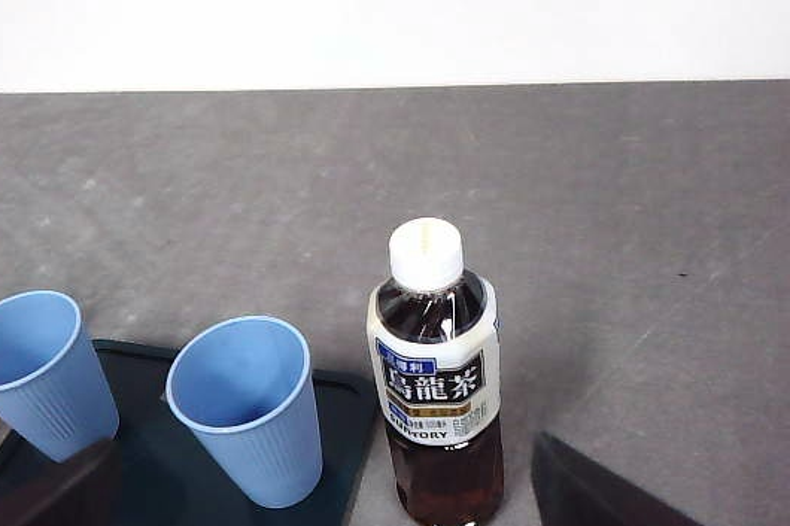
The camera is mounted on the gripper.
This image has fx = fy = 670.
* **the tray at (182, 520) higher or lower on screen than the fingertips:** lower
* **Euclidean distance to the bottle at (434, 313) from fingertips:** 6.7in
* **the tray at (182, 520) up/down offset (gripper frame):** down 8.6in
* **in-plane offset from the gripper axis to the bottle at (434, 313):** right 1.8in / down 1.5in
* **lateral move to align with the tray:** left 3.6in
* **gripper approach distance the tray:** 9.7in
